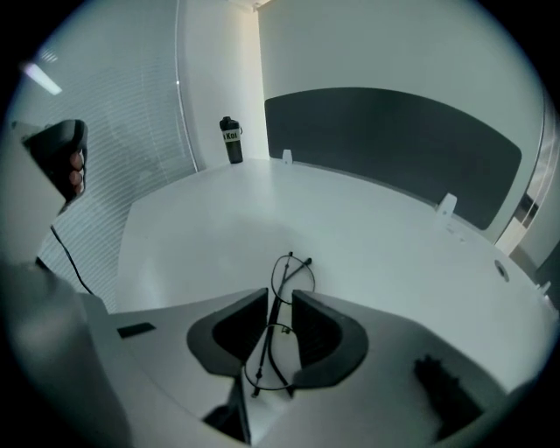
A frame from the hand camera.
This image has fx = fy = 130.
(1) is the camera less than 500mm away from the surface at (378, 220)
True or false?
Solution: True.
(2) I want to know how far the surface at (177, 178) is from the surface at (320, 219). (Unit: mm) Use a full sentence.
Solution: The straight-line distance between the surface at (177, 178) and the surface at (320, 219) is 666mm.
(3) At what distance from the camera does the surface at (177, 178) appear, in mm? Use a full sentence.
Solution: The camera sees the surface at (177, 178) at a depth of 510mm.
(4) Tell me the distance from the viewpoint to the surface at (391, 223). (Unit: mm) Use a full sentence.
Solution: Seen from the camera, the surface at (391, 223) lies at a depth of 208mm.
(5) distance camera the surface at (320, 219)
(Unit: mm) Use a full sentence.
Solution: In camera coordinates, the surface at (320, 219) has a depth of 229mm.
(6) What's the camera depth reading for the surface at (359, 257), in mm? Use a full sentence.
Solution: The distance from the camera to the surface at (359, 257) is 163mm.
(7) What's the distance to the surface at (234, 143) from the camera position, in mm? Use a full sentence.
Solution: The surface at (234, 143) sits 528mm from the camera.
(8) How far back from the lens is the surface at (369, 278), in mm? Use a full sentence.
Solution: From where the picture was taken, the surface at (369, 278) is about 138mm away.
